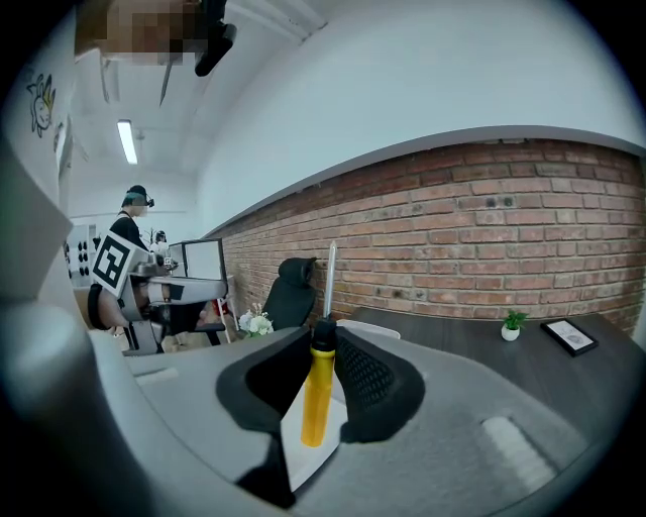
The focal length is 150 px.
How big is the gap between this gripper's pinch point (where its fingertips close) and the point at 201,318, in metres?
0.200

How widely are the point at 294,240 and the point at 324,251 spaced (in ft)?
0.869

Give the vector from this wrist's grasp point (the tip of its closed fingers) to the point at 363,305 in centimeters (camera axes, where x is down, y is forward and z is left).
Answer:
(20.8, 62.0, -21.5)

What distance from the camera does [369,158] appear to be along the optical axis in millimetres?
534

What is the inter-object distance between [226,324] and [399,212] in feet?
8.572

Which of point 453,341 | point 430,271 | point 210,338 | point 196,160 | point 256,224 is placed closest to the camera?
point 453,341

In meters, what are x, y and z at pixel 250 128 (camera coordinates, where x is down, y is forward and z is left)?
(-1.086, 1.034, 0.623)

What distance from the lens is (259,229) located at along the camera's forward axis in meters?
1.286

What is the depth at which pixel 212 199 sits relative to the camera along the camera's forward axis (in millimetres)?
1802

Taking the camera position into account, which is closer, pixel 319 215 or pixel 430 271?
pixel 430 271

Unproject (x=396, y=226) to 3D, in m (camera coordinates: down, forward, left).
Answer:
(-0.112, 0.597, -0.309)

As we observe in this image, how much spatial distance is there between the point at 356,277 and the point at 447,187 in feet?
1.816

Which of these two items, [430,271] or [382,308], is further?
[382,308]

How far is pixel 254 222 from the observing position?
4.374 feet

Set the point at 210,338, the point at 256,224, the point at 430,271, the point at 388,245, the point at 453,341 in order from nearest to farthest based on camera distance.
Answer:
the point at 453,341 < the point at 430,271 < the point at 388,245 < the point at 210,338 < the point at 256,224

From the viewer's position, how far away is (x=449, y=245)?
18.61 inches

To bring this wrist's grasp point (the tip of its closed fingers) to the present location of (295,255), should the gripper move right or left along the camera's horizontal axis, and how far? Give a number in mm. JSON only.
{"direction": "left", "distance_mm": 176}

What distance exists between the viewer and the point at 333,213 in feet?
2.582

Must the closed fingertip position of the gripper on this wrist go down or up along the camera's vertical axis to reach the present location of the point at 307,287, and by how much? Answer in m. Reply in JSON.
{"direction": "down", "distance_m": 0.110}

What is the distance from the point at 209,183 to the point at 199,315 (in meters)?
2.619

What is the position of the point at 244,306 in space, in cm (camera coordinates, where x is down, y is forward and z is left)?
(67.4, 175.7, 98.6)

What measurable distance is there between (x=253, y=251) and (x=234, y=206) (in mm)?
476

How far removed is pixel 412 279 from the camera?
0.574 metres

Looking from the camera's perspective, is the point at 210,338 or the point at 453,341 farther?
the point at 210,338

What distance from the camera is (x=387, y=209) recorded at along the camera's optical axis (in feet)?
2.008

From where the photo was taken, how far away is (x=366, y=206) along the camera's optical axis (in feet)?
2.193

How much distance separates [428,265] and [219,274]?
5.485ft
